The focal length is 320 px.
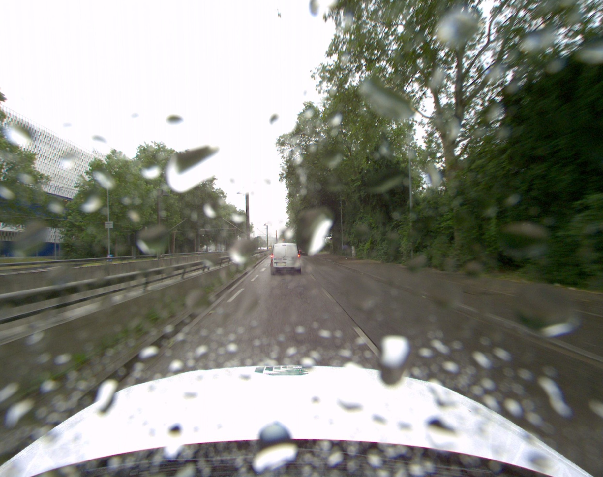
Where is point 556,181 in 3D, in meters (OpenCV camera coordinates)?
(7.51, -1.66, 10.17)

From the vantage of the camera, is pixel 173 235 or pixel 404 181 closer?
pixel 404 181

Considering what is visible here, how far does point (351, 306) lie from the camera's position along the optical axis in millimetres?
8275

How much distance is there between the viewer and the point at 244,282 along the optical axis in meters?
14.0

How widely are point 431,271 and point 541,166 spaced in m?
7.56

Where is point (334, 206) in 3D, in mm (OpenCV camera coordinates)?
(5193, -5051, 52576)

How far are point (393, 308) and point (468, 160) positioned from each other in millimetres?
11268

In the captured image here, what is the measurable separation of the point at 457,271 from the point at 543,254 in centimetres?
468

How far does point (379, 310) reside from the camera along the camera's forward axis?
7.86 meters

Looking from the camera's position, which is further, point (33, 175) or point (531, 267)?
point (33, 175)

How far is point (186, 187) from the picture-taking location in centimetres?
6070

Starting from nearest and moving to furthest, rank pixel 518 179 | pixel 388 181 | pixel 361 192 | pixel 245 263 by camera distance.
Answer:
pixel 518 179, pixel 245 263, pixel 388 181, pixel 361 192

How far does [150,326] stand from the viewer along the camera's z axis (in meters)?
5.18

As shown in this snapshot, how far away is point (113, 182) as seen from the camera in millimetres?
41544

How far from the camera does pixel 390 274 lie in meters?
16.2

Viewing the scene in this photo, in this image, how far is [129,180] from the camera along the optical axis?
4694cm

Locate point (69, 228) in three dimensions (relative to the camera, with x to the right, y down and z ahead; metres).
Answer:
(-43.72, -1.87, 56.73)

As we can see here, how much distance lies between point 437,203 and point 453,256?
4.91 m

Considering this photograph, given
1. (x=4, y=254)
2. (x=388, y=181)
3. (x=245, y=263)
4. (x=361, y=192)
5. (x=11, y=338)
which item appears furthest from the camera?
(x=4, y=254)

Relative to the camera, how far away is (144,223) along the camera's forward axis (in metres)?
52.8

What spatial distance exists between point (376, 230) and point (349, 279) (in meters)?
17.8

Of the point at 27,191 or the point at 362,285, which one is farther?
the point at 27,191

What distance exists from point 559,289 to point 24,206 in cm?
5557
